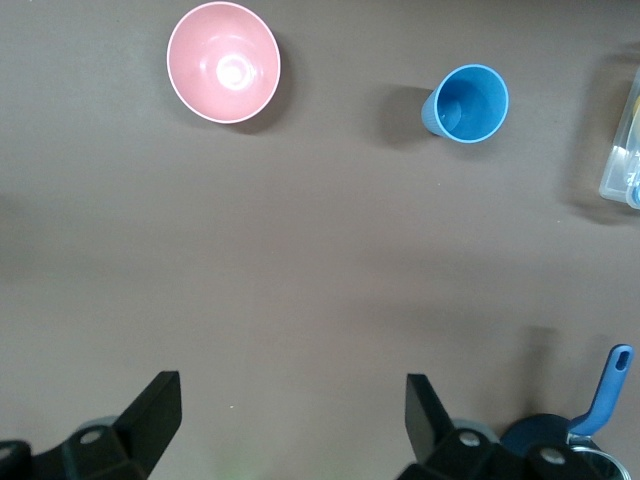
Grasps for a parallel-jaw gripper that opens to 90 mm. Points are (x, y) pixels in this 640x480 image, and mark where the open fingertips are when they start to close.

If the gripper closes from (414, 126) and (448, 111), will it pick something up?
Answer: Yes

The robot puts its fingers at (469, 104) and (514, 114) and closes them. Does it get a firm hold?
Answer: Yes

